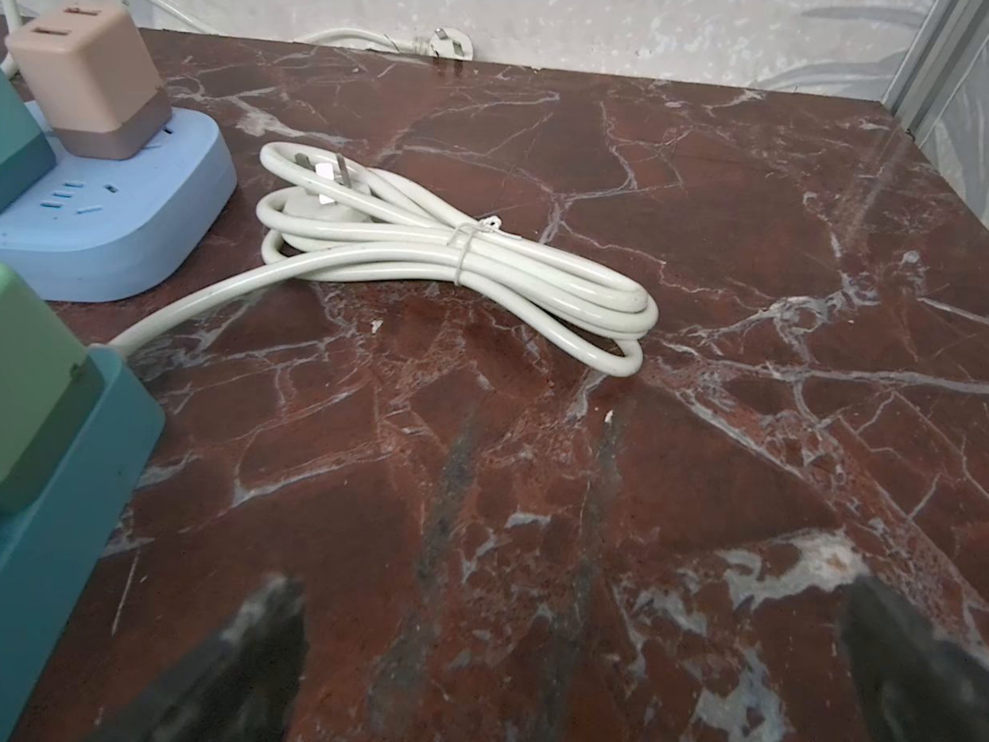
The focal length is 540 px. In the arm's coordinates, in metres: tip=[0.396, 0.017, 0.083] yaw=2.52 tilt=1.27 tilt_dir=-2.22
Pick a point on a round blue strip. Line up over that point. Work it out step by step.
Round blue strip: pixel (112, 227)
Spot straight below the gripper: (533, 703)
Offset right in the image ≈ -0.168 m
Offset up in the image ≈ 0.133 m
Image right, in the arm's axes = (cos(yaw), sin(yaw)) = (cos(2.52), sin(2.52)) = (-0.813, 0.582)
Image up, in the arm's axes = (-sin(yaw), cos(yaw)) = (-0.582, -0.813)
Move = offset right × image right + offset up × image up = -0.168 × (-0.813, 0.582) + 0.133 × (-0.582, -0.813) = (0.059, -0.206) m
New position = tip + move = (0.396, 0.017) + (0.059, -0.206) = (0.455, -0.189) m
Length of the move = √(0.059² + (-0.206)²) = 0.214 m
Lined up to begin with (within 0.02 m)? 0.214 ≥ 0.02, so no
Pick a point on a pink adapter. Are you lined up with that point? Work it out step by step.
Pink adapter: pixel (88, 78)
Spot straight below the gripper: (533, 703)
Offset right in the image ≈ -0.181 m
Offset up in the image ≈ 0.170 m
Image right, in the arm's axes = (cos(yaw), sin(yaw)) = (cos(2.52), sin(2.52)) = (-0.813, 0.582)
Image up, in the arm's axes = (-sin(yaw), cos(yaw)) = (-0.582, -0.813)
Move = offset right × image right + offset up × image up = -0.181 × (-0.813, 0.582) + 0.170 × (-0.582, -0.813) = (0.048, -0.244) m
New position = tip + move = (0.396, 0.017) + (0.048, -0.244) = (0.444, -0.227) m
Length of the move = √(0.048² + (-0.244)²) = 0.249 m
Lined up (within 0.02 m)? 0.249 ≥ 0.02, so no
